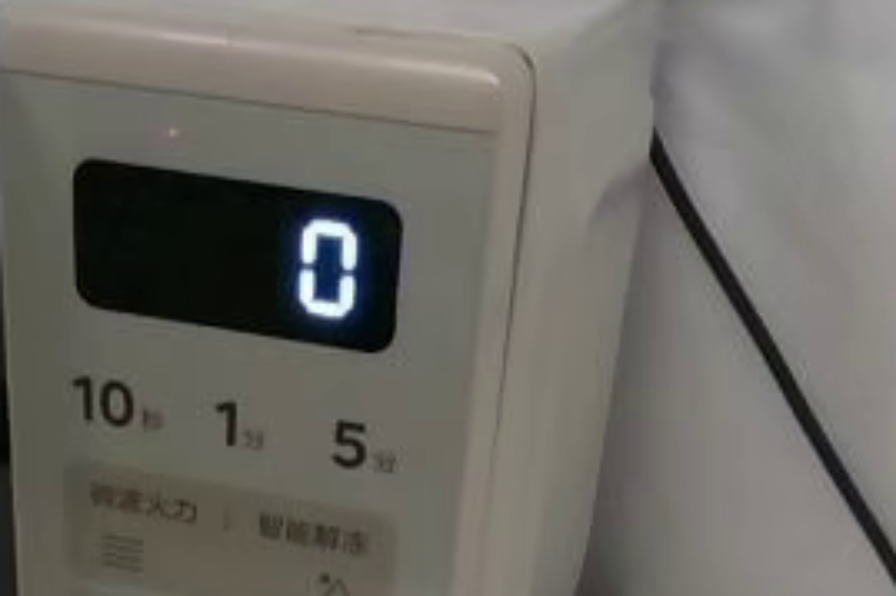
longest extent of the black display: 5 centimetres.
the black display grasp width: 2 centimetres.
